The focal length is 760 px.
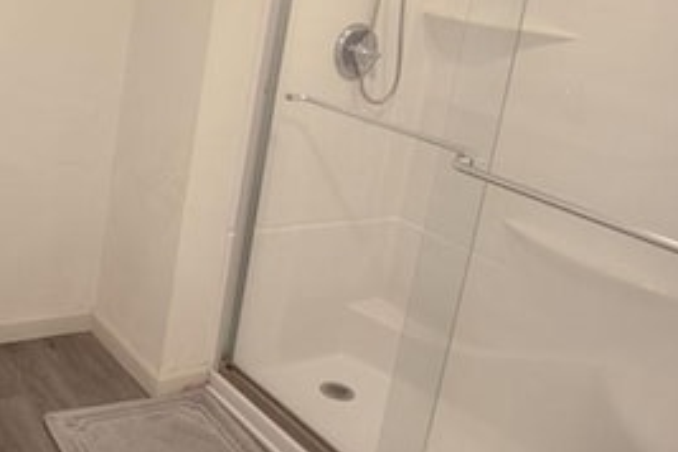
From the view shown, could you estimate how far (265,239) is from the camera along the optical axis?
2.41m

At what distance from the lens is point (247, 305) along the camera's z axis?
2.46 m

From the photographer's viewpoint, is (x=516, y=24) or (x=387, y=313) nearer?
(x=516, y=24)

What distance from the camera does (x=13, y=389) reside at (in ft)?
7.26

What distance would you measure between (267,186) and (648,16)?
1155mm

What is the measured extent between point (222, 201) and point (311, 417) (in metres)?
0.67

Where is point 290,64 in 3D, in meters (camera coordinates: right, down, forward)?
(-0.15, -0.48, 2.24)

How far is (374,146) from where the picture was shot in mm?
2456

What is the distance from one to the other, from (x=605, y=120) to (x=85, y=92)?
1.55 m

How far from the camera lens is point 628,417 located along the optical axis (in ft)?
7.28

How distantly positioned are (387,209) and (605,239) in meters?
0.64

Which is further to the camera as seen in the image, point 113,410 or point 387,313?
point 387,313

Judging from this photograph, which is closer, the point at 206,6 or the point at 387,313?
the point at 206,6

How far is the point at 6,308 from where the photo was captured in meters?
2.41

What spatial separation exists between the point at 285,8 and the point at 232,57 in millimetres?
215

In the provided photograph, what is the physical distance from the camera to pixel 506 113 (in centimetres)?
234

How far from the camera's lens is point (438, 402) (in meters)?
2.21

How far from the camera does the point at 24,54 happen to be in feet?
7.01

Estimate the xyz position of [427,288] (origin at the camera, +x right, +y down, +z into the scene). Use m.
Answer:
(0.23, 0.16, 2.22)

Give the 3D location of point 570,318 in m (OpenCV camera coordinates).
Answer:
(0.63, 0.24, 2.38)

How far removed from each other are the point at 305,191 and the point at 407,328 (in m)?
0.51
